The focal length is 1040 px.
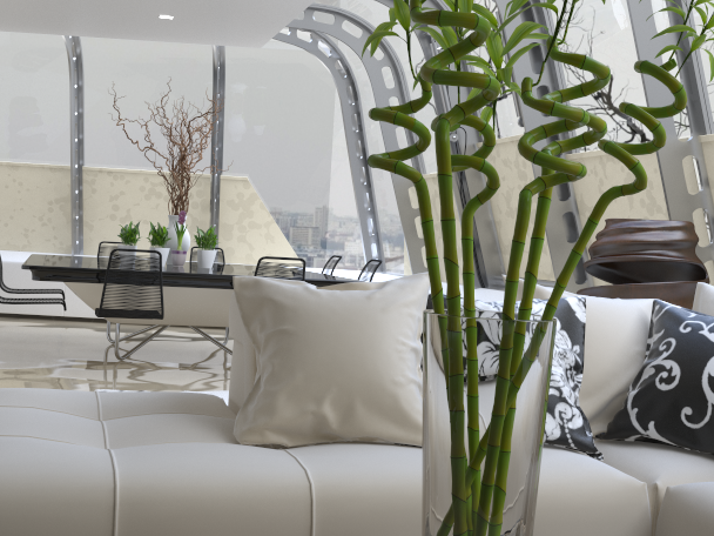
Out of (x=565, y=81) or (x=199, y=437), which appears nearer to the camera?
(x=199, y=437)

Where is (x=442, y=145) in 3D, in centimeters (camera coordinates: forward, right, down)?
(150, 12, -18)

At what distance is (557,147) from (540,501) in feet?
4.15

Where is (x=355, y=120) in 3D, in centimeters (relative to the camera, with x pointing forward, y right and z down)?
(1160, -2, -165)

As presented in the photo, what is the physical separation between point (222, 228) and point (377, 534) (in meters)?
9.58

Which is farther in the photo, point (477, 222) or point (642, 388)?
point (477, 222)

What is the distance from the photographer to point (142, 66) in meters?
11.4

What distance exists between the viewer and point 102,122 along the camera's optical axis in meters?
11.6

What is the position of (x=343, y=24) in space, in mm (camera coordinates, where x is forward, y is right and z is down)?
(10228, -133, -2406)

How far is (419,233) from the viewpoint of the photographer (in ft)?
34.2

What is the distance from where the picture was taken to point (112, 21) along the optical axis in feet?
30.6

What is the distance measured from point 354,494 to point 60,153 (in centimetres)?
991

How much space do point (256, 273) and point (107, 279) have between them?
101 centimetres

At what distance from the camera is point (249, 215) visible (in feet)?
38.9

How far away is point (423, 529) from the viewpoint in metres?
1.58

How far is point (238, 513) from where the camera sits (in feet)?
7.98

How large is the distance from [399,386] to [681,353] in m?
0.87

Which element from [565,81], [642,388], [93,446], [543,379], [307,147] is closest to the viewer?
[543,379]

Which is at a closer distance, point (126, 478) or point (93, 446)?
point (126, 478)

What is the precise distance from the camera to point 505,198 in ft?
27.1

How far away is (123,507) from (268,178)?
31.4 ft

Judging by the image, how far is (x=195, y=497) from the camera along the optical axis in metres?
2.42

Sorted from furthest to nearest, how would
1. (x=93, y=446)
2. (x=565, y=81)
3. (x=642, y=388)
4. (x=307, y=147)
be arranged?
(x=307, y=147), (x=565, y=81), (x=642, y=388), (x=93, y=446)
